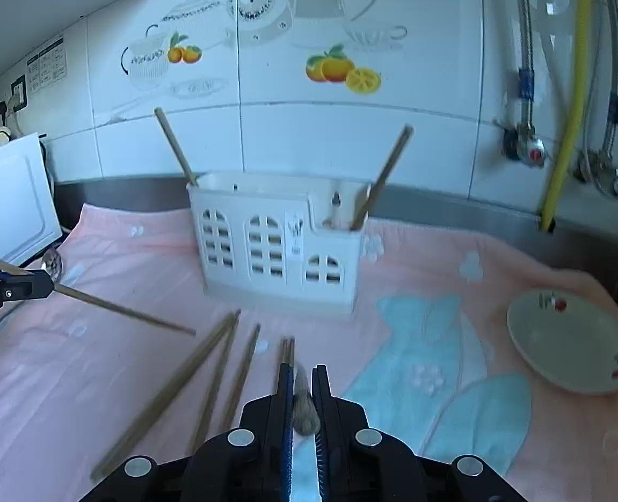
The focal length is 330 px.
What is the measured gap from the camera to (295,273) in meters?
0.351

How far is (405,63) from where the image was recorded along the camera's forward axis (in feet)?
1.193

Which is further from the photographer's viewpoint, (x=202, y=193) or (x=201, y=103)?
(x=201, y=103)

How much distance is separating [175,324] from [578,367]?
1.545 ft

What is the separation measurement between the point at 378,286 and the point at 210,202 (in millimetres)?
236

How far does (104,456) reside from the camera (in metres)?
0.196

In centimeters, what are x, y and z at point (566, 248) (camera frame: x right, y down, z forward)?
(37.0, -1.7, 37.1)

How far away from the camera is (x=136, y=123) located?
0.498 metres

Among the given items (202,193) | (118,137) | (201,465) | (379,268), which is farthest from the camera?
(118,137)

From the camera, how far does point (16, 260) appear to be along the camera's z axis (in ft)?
1.515

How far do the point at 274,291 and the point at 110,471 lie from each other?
0.253m

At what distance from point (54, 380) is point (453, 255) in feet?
1.702

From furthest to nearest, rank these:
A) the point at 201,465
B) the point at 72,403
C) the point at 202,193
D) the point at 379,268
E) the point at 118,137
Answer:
the point at 118,137 > the point at 379,268 > the point at 202,193 > the point at 72,403 > the point at 201,465

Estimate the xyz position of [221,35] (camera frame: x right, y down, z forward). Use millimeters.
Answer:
(-123, -322, 399)

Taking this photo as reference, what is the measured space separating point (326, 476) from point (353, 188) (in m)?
0.319

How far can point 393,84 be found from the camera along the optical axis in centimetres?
38.2

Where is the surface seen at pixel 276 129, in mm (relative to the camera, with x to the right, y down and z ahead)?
(-45, -176, 451)

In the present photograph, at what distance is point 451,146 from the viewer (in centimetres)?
39.7

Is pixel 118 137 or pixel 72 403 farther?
pixel 118 137

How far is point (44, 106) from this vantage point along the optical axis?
0.524m

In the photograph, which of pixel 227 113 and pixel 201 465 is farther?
pixel 227 113

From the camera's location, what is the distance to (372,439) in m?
0.066

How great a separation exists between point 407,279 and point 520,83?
1.014 ft
